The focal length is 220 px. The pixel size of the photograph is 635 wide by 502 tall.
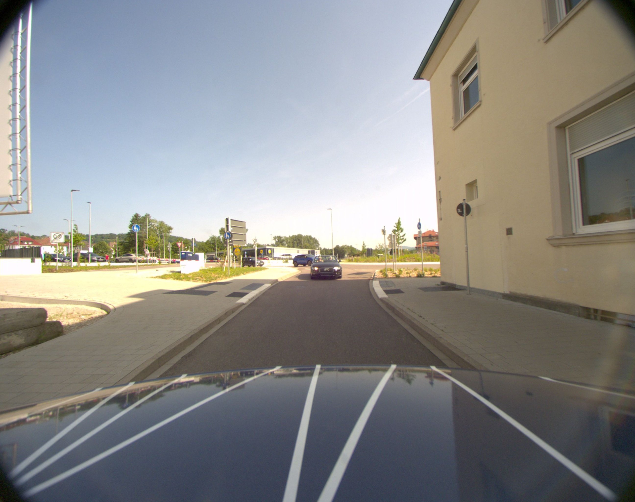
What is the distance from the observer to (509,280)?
5.48 metres

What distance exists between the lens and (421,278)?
1192 centimetres

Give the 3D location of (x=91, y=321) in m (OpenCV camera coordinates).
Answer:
(-5.72, 1.72, 5.61)

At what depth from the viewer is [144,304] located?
22.2ft

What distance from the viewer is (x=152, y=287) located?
8990 mm

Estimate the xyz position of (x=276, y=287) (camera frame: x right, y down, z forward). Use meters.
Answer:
(-2.08, 1.64, 10.87)

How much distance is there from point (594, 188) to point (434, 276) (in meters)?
8.17

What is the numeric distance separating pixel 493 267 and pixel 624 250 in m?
2.66

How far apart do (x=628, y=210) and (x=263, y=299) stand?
901cm

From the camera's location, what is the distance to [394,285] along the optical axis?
10.3 m

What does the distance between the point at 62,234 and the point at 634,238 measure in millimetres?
30683

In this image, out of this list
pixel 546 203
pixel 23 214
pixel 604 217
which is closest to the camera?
pixel 23 214

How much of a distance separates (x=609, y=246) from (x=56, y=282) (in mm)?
16047

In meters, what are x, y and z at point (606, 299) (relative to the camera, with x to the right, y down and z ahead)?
(4.69, 0.74, 3.64)

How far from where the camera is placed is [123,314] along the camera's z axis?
5.73 meters

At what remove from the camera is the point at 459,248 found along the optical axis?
24.2ft

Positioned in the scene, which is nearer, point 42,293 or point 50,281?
point 42,293

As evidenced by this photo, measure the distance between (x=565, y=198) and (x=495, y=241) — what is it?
5.72 ft

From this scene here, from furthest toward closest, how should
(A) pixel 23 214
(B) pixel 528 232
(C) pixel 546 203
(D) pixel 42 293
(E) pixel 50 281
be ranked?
1. (E) pixel 50 281
2. (D) pixel 42 293
3. (B) pixel 528 232
4. (C) pixel 546 203
5. (A) pixel 23 214

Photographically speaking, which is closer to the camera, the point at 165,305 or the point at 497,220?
the point at 497,220

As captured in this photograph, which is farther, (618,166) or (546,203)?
(618,166)

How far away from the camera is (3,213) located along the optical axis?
3473 mm

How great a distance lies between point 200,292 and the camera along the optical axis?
29.1 ft
